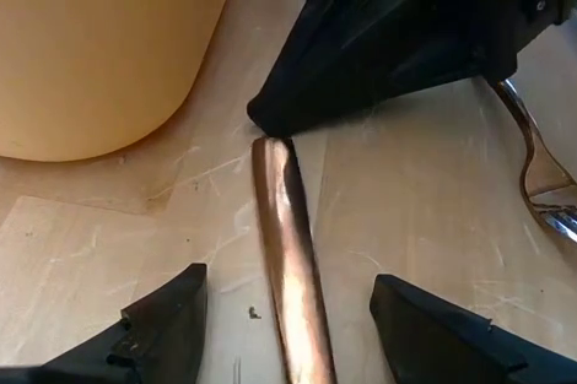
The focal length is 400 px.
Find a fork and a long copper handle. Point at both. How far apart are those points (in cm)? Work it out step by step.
Fork: at (560, 206), depth: about 11.2 cm
Long copper handle: at (292, 271), depth: about 8.8 cm
Offset across the image: about 7.9 cm
Depth offset = 11.2 - 8.8 = 2.4 cm
Straight-line distance = sqrt(offset across the image^2 + depth offset^2) = sqrt(7.9^2 + 2.4^2) = 8.3 cm
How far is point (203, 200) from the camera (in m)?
0.10
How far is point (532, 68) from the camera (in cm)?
14.1
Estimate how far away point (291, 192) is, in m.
0.10
